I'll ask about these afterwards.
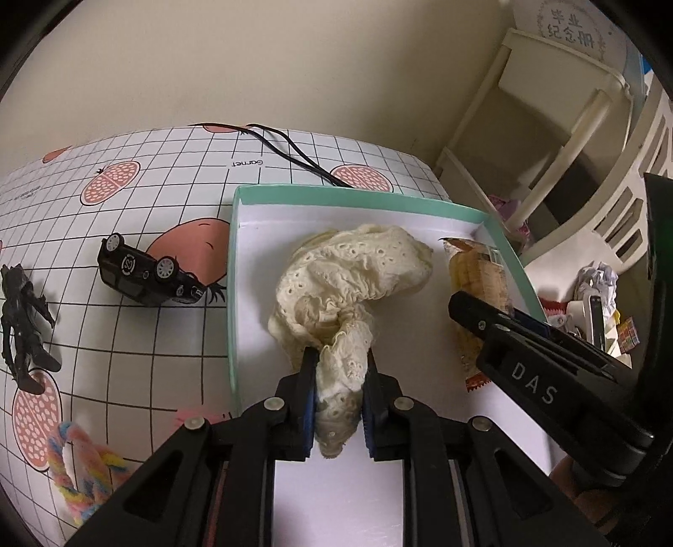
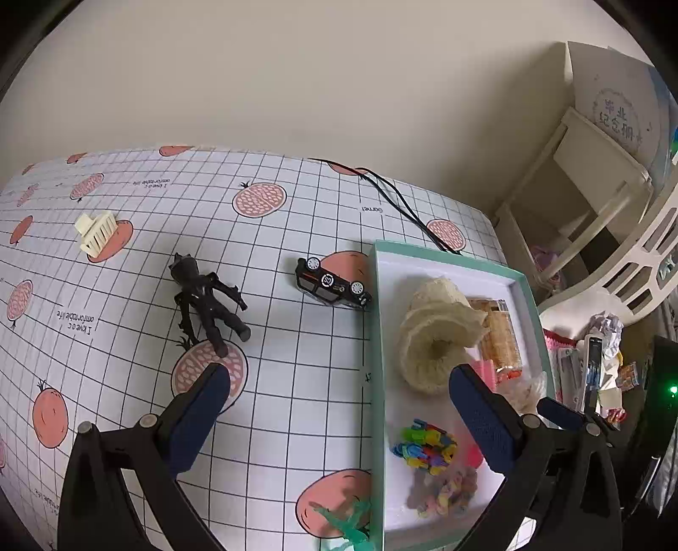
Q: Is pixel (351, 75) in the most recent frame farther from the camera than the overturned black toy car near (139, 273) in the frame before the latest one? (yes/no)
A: Yes.
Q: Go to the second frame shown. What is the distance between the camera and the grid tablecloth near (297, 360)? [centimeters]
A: 21.2 cm.
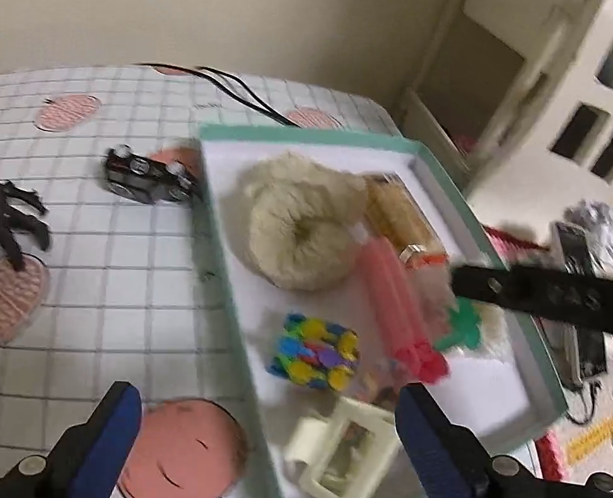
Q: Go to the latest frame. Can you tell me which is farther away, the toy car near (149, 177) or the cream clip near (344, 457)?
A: The toy car.
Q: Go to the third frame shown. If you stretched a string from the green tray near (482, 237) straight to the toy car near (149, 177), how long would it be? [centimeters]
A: 27.7 cm.
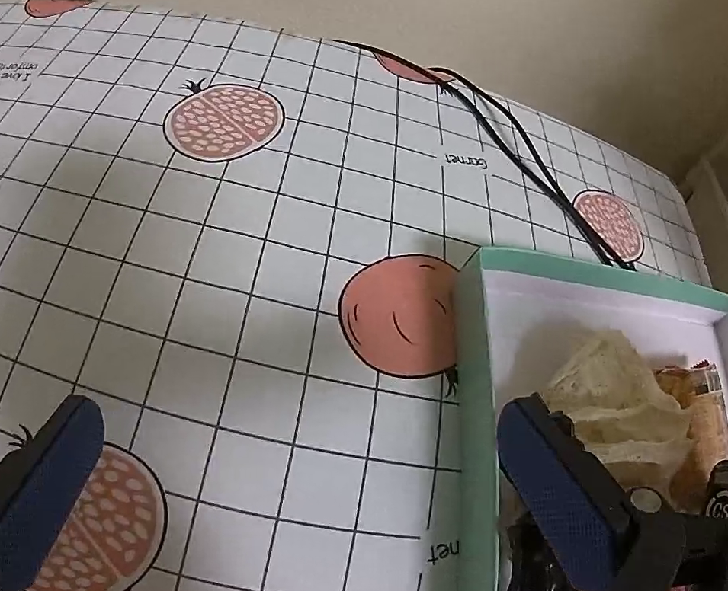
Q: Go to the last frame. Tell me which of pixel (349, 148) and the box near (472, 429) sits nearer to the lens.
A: The box near (472, 429).
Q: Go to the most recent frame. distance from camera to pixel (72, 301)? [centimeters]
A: 16.9 cm.
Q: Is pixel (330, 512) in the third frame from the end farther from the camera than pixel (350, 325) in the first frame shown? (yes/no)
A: Yes.
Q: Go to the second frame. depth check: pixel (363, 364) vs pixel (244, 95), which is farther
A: Pixel (244, 95).
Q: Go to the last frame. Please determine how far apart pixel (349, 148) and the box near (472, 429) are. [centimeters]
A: 16.4 cm.
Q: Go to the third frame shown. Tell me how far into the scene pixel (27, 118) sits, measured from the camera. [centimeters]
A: 29.4 cm.
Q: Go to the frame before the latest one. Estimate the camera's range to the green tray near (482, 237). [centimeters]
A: 32.3 cm.
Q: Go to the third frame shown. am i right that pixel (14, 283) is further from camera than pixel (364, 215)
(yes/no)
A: No.
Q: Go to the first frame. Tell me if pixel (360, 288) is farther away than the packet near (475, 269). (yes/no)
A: No.
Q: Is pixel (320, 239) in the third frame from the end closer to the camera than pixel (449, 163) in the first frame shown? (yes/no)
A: Yes.
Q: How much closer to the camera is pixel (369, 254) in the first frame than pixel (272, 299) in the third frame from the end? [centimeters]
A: 11.2 cm.
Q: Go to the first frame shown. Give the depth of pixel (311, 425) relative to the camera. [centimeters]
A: 7.7 cm.
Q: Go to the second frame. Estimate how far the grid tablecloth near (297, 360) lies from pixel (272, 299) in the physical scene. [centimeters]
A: 6.2 cm.
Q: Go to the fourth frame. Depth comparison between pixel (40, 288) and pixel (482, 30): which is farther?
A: Pixel (482, 30).
